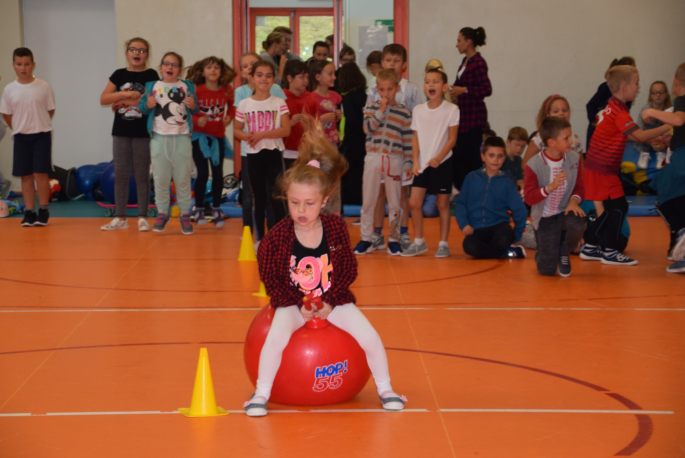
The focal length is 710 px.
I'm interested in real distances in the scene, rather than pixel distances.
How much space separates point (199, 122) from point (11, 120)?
6.97 ft

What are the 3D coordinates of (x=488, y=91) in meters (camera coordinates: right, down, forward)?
(1.64, -1.54, 7.94)

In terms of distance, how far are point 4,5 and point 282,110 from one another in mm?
7470

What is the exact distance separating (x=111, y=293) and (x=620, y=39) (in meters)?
9.36

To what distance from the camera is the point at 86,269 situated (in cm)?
598

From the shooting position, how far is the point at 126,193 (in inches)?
320

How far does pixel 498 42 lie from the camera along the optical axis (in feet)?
36.9

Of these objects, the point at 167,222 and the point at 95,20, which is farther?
the point at 95,20

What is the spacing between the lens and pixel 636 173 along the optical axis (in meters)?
10.6

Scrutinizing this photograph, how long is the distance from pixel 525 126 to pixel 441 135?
5.48 metres

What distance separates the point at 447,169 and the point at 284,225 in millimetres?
3640

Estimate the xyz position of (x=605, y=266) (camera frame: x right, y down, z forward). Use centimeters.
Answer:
(230, 33, 621)

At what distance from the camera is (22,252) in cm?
671

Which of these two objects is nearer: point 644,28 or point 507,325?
point 507,325

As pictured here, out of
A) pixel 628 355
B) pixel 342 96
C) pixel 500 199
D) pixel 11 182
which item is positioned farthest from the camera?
pixel 11 182

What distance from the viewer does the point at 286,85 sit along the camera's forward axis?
7.89 meters

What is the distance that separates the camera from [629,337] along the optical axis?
13.3 feet

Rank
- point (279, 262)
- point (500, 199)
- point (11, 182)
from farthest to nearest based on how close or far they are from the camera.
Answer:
point (11, 182)
point (500, 199)
point (279, 262)

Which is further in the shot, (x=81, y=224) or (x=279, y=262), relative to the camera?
(x=81, y=224)

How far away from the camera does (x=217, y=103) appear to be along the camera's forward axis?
8.21 meters

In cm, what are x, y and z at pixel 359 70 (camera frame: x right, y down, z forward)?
(18, -167, 745)

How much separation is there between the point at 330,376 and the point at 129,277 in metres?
3.23

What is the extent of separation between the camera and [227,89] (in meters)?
8.34
